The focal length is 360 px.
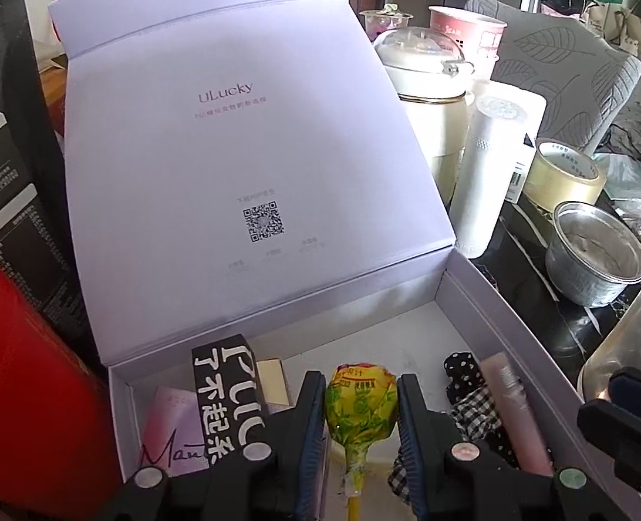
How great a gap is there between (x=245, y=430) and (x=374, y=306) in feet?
0.408

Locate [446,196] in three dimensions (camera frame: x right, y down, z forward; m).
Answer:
(0.106, -0.056, 0.290)

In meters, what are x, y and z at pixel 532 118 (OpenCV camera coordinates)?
(0.207, -0.148, 0.297)

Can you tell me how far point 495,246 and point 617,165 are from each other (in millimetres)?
1612

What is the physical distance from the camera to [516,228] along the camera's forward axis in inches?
12.54

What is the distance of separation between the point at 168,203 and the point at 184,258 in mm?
33

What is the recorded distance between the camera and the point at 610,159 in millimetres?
1263

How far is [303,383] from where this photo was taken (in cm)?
10.8

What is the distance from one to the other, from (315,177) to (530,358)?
0.527 ft

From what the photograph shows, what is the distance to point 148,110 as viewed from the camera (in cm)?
19.5

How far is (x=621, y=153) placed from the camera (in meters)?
1.275

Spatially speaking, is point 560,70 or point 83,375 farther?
point 560,70

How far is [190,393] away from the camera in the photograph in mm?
157

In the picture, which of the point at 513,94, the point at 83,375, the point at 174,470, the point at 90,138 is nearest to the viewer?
the point at 174,470

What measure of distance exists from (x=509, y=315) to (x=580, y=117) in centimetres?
43.8

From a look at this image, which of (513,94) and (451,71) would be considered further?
(513,94)

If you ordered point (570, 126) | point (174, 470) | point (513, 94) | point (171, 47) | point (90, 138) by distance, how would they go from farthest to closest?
1. point (570, 126)
2. point (513, 94)
3. point (171, 47)
4. point (90, 138)
5. point (174, 470)

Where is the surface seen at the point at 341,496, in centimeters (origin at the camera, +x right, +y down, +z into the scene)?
(0.9, 12.8, 16.6)

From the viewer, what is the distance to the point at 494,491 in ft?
0.186

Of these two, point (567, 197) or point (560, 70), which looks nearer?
point (567, 197)

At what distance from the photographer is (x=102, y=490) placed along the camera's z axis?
140 millimetres

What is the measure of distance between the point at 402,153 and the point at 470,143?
55mm

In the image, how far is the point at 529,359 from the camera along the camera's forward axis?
6.79 inches
